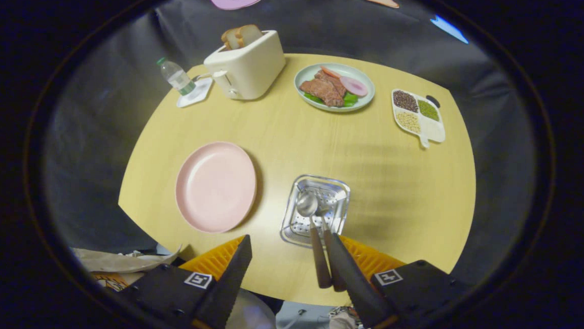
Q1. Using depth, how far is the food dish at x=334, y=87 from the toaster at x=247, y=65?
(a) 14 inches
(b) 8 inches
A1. b

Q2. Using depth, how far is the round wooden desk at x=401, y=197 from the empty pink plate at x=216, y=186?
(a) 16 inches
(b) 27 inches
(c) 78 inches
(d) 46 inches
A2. a

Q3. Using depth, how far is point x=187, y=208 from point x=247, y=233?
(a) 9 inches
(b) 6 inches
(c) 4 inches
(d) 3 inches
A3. b

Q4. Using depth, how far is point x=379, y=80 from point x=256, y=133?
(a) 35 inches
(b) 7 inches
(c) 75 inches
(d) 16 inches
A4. d

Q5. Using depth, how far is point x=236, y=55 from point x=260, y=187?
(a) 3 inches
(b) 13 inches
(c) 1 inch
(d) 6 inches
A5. b

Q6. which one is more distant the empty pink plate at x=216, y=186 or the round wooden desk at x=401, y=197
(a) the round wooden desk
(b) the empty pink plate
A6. b

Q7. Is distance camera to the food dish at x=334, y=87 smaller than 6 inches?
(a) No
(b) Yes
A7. a

